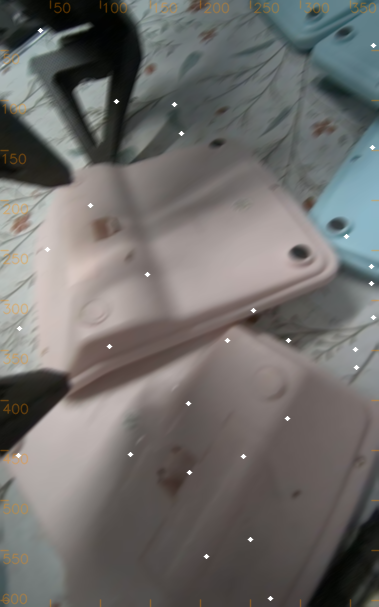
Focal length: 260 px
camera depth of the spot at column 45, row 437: 13.1 centimeters
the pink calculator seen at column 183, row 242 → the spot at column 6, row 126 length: 7.3 centimeters
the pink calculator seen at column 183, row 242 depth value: 12.3 centimeters
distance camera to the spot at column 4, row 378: 9.9 centimeters
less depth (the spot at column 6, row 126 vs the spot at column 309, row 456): The spot at column 6, row 126
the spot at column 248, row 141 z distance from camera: 16.5 centimeters
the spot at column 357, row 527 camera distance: 10.7 centimeters
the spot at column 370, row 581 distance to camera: 10.1 centimeters
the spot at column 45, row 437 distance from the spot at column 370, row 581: 13.4 centimeters
